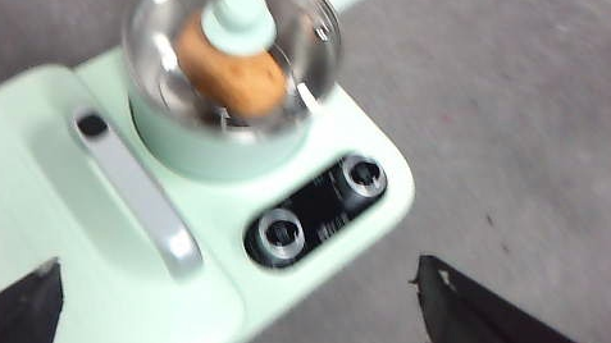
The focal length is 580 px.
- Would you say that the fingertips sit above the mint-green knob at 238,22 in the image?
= no
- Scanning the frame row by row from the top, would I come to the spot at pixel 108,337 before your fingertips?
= no
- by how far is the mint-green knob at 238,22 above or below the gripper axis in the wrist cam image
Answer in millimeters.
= up 10
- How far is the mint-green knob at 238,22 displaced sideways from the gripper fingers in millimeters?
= left 3
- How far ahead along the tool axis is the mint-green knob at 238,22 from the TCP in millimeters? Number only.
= 271
